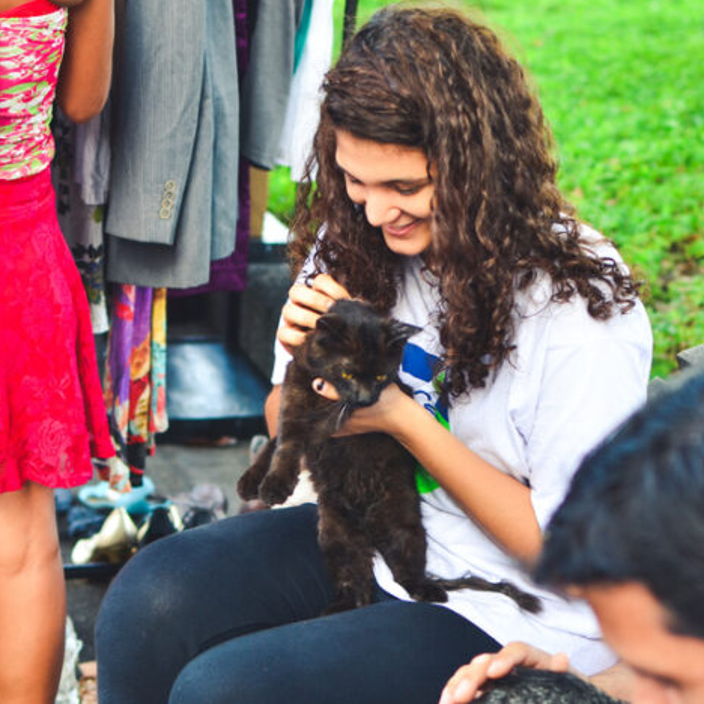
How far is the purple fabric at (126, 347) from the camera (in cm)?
326.8
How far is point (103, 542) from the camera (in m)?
3.449
